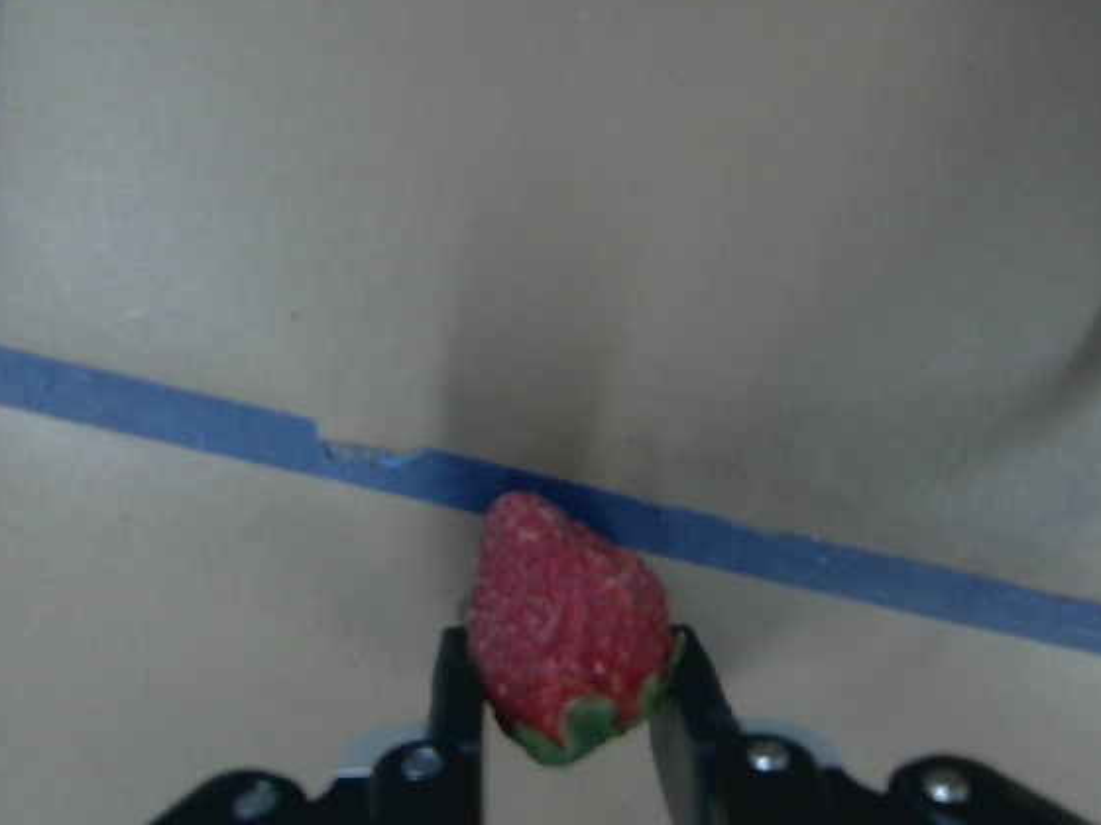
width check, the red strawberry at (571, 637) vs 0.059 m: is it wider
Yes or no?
No
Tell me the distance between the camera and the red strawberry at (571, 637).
Approx. 0.124 m
